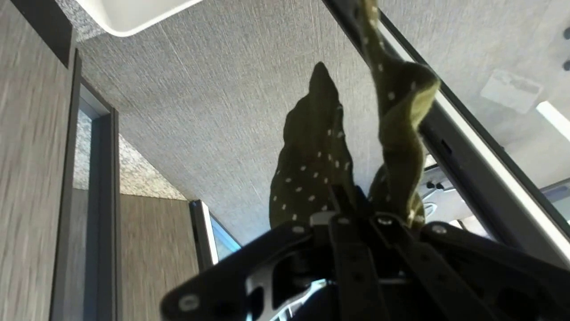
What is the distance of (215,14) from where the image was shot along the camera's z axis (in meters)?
1.404

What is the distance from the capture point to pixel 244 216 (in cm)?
322.1

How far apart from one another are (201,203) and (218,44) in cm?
158.3

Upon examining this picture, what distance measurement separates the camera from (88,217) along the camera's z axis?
118.8cm

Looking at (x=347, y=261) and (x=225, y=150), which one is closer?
(x=347, y=261)

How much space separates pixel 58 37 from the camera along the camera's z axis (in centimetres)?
105.7

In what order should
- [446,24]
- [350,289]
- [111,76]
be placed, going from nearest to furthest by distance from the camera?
[350,289] → [111,76] → [446,24]

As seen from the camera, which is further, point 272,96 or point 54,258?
point 272,96

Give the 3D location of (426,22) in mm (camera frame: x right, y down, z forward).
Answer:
(783, -780, 1816)

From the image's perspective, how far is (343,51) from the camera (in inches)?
71.84

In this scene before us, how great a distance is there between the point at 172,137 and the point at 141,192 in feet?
2.069

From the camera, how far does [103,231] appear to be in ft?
3.866

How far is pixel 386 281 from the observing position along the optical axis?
0.322 ft

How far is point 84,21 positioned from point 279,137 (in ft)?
4.483

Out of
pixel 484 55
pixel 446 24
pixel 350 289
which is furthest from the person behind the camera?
pixel 484 55

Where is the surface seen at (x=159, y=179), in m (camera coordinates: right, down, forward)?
(-0.900, 0.118, 2.320)

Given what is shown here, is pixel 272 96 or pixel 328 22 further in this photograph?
pixel 272 96

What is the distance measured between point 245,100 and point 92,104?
790 mm

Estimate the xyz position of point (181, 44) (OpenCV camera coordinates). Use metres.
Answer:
(-0.472, -0.534, 1.478)

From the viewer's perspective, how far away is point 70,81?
1051 mm

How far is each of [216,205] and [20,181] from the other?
2.224m

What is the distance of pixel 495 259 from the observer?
0.335 ft

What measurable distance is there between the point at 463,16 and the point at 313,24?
0.918 m
